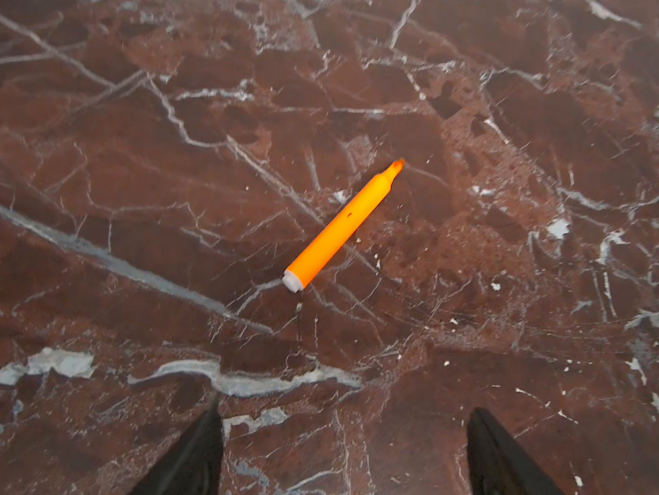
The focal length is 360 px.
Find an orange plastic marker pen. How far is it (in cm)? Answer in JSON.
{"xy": [323, 247], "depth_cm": 22.7}
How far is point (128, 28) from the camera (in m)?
0.282
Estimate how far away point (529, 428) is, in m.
0.222
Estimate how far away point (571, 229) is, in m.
0.286
